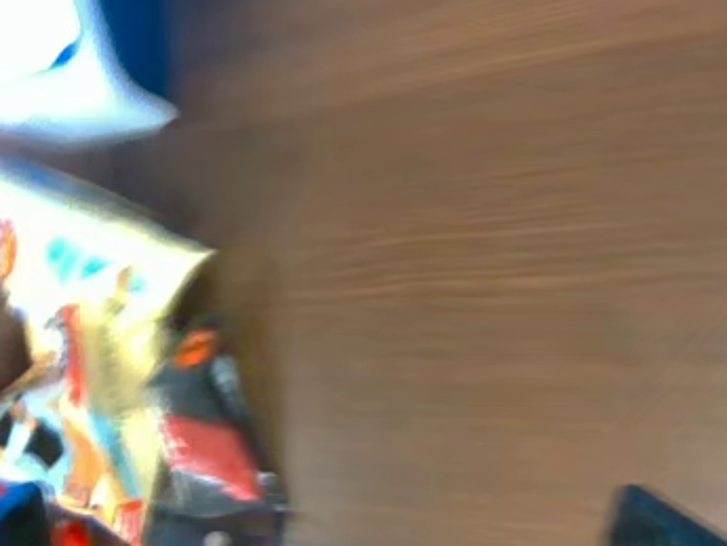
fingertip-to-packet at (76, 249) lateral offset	Left: 12 centimeters
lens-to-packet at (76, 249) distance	34 centimeters
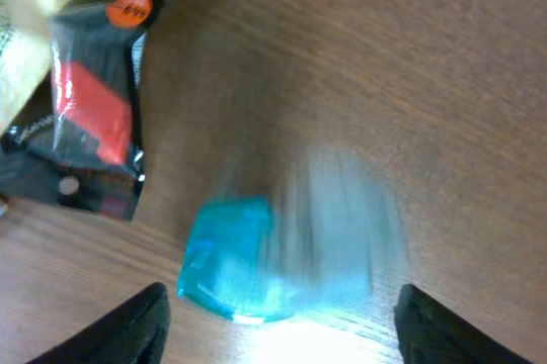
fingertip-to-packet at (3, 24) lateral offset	Left: 13 centimeters
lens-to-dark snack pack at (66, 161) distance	19 centimeters
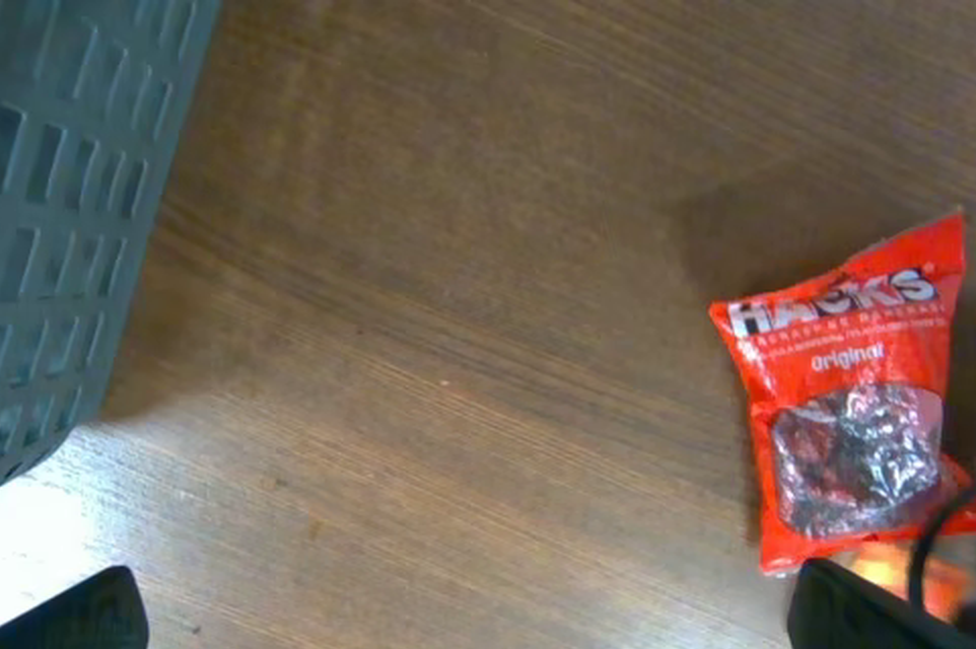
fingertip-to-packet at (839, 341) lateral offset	Right: 17 centimeters
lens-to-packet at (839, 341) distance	31 centimeters
